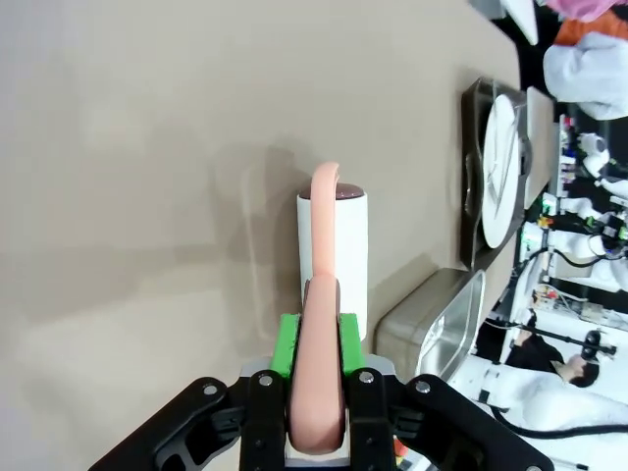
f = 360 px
If you measured straight from the surface at (264, 374) to the surface at (535, 208) with a ruler, what would you get? Tell me briefly.
The 3D distance between the surface at (264, 374) and the surface at (535, 208) comes to 220.5 cm.
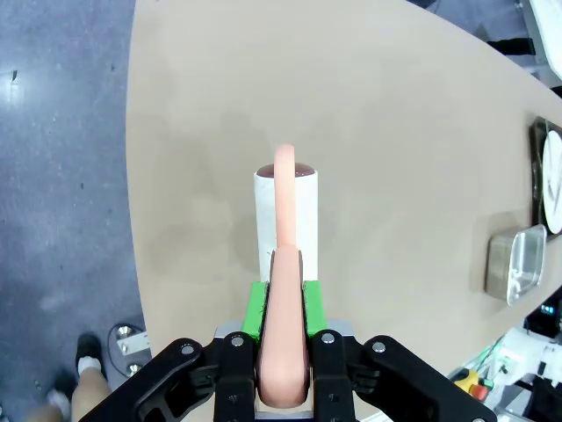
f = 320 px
If you measured straight from the lint roller at (285, 229) to the surface at (395, 94) with a ruler, what would you get? Tell me briefly.
The 3D distance between the lint roller at (285, 229) and the surface at (395, 94) comes to 28.3 cm.
